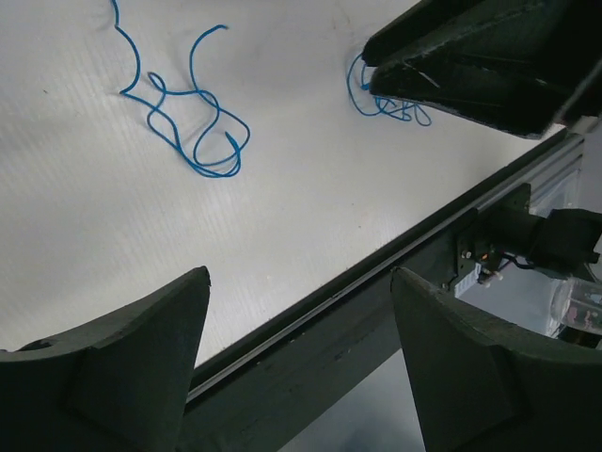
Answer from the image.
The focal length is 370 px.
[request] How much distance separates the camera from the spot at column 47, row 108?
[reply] 21.1 centimeters
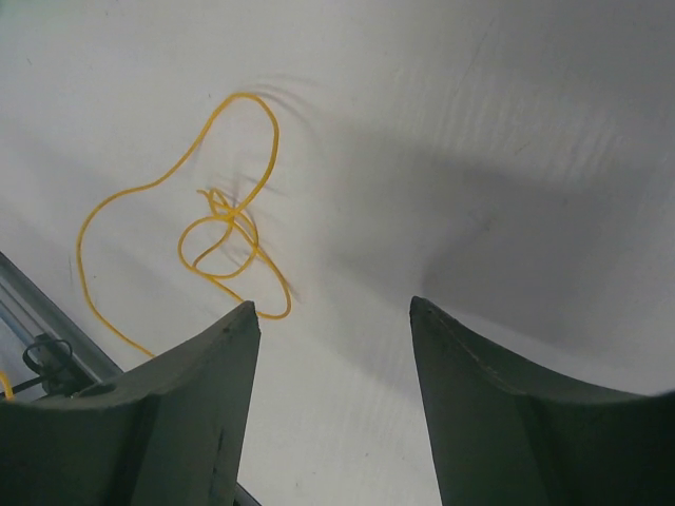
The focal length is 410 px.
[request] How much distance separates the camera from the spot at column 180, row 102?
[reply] 21.0 centimeters
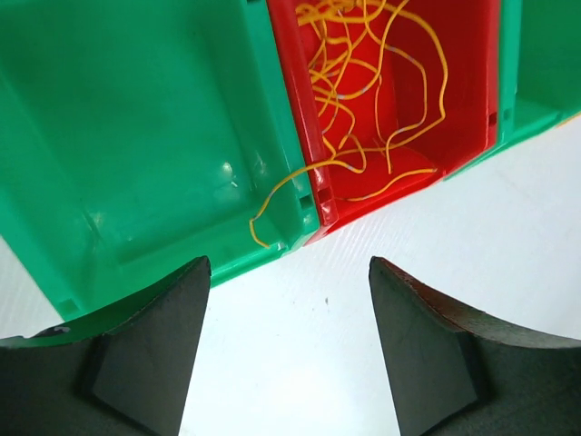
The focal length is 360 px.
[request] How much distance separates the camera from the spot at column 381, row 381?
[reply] 39.2 centimeters
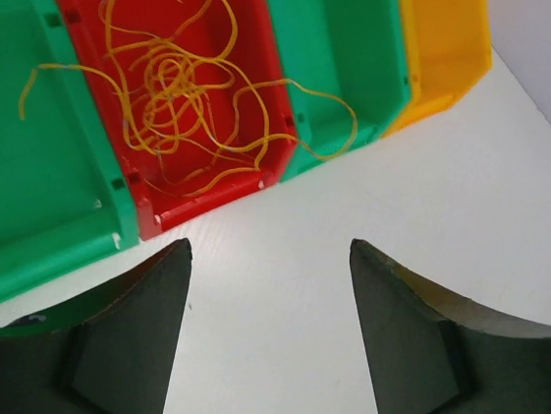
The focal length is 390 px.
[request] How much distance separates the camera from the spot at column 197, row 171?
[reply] 30.6 centimeters
